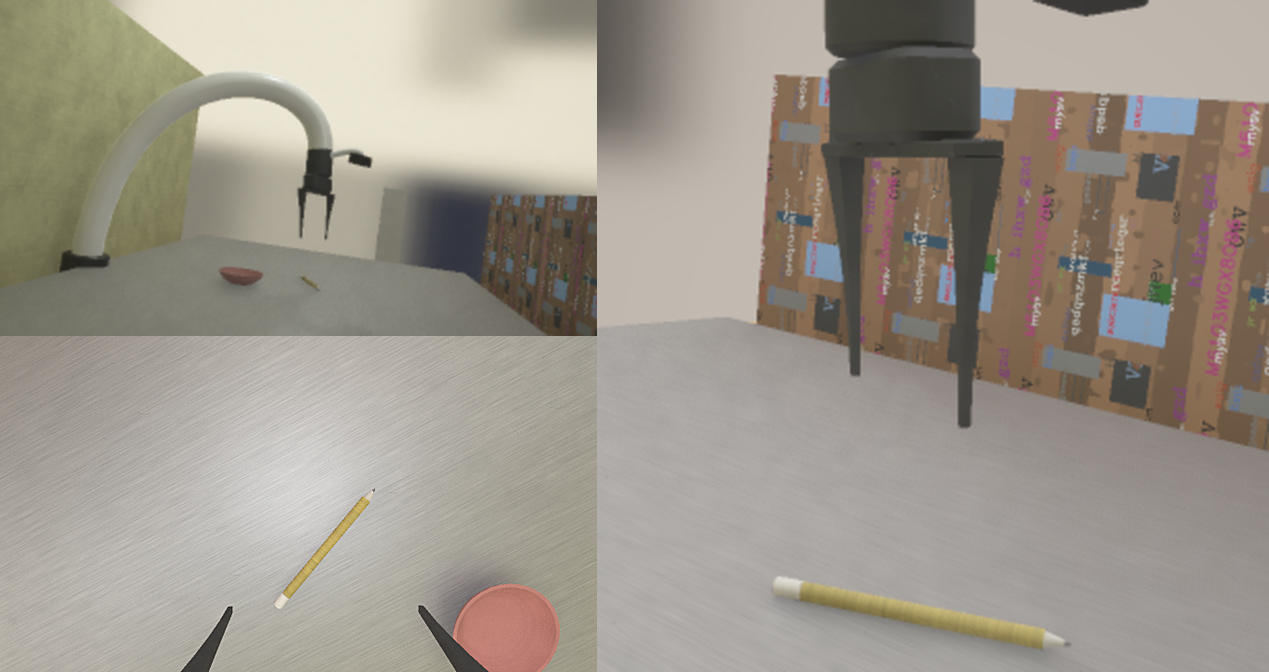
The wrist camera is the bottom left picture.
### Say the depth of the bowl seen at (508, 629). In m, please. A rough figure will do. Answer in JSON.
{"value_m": 0.28}

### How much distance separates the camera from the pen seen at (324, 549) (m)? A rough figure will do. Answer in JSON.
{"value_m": 0.27}

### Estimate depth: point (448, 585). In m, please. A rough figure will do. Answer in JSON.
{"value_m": 0.28}

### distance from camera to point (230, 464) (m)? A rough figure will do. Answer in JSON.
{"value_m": 0.27}

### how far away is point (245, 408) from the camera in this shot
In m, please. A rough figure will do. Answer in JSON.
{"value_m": 0.26}

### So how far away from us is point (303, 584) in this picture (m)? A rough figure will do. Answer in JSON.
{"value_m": 0.28}

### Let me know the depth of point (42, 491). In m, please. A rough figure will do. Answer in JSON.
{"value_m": 0.26}

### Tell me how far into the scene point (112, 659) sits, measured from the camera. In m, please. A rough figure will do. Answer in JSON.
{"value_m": 0.28}

